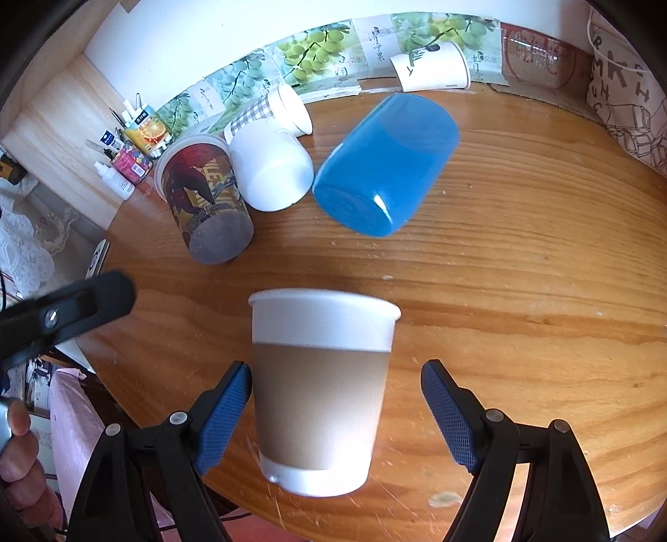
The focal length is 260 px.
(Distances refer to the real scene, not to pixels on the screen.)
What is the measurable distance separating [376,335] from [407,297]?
63mm

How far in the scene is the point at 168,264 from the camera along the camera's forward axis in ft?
0.802

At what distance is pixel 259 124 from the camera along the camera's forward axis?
0.194 metres

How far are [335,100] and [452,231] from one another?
0.261m

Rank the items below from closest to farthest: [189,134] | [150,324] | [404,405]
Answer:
[404,405] → [150,324] → [189,134]

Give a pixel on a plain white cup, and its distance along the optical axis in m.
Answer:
(271,167), 0.168 m

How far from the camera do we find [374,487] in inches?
4.51

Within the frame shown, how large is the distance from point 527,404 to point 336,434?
0.359 ft

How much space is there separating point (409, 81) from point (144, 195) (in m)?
0.499

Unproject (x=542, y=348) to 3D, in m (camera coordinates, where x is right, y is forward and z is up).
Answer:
(0.121, 0.113, -0.032)

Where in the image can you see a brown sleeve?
(321, 392)

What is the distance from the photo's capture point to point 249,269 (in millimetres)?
199

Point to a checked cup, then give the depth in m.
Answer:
[267, 111], 0.206 m

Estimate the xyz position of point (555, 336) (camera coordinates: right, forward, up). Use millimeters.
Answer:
(132, 112, -26)

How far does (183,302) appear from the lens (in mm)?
212

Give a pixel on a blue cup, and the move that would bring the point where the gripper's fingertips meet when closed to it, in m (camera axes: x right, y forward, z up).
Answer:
[388,167], offset (0.028, 0.002, 0.108)

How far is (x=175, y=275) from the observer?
231 millimetres

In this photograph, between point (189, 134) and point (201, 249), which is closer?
point (201, 249)

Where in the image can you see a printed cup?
(204,200)

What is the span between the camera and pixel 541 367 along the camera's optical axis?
110mm

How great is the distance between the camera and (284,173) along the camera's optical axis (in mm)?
176
